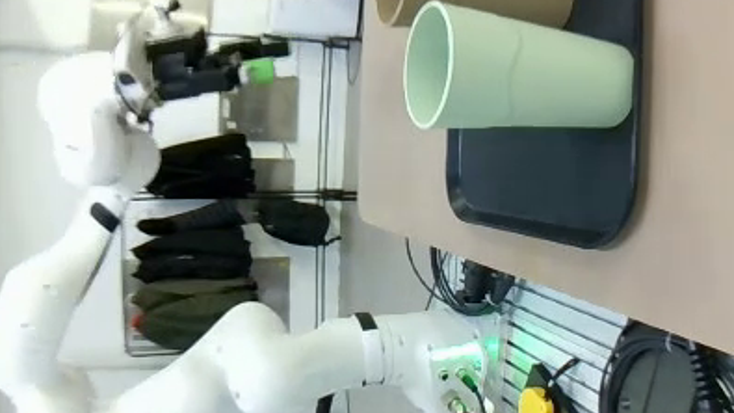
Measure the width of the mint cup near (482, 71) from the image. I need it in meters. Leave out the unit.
0.072
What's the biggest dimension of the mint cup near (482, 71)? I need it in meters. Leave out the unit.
0.170
